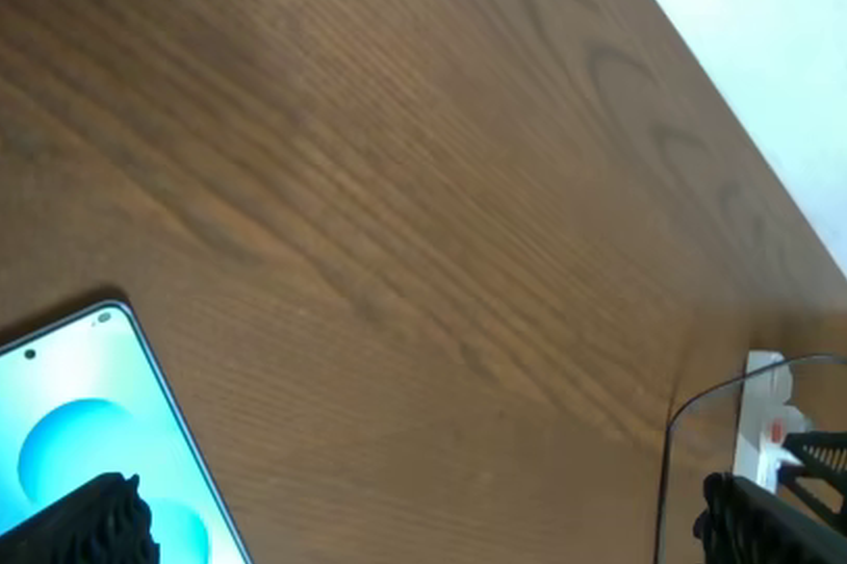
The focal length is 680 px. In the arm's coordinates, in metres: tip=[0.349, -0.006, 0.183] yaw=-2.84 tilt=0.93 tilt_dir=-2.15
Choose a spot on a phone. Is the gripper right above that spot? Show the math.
Phone: pixel (50, 415)
Where the gripper would land: (32, 401)
Offset right in the picture ≈ 0.006 m
Offset up in the picture ≈ -0.005 m
Picture right, in the arm's axes = (cos(yaw), sin(yaw)) = (cos(-2.84), sin(-2.84)) = (-0.955, -0.297)
Picture up, in the arm's axes = (-sin(yaw), cos(yaw)) = (0.297, -0.955)
Move = offset right * picture right + offset up * picture up = 0.006 * (-0.955, -0.297) + (-0.005) * (0.297, -0.955) = (-0.007, 0.003) m
Target = tip + move = (0.349, -0.006) + (-0.007, 0.003) = (0.342, -0.003) m
Distance to move = sqrt((-0.007)^2 + 0.003^2) = 0.008 m
Lined up (within 0.02 m)? 0.008 < 0.02, so yes
